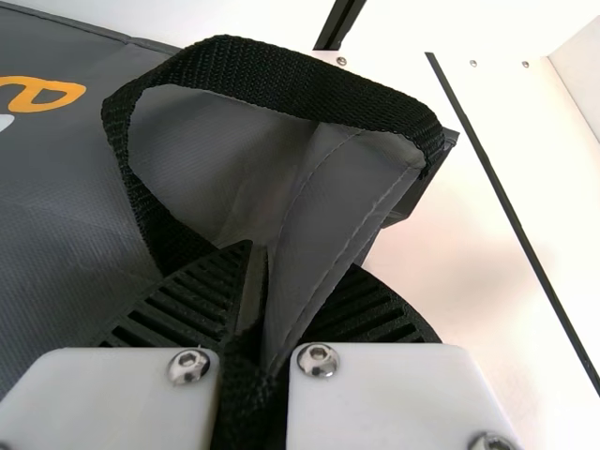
> how much farther is the point at (502, 182) compared to the point at (132, 45)
That's about 0.15 metres.
> how much farther is the point at (543, 270) compared to the point at (540, 392)
That's about 0.07 metres.
> Give an estimate of the distance between the point at (540, 392) and the point at (323, 18).
Around 0.49 metres, point to point.
> Let me know the depth of the point at (333, 50).
The camera is 0.49 metres from the point at (333, 50).
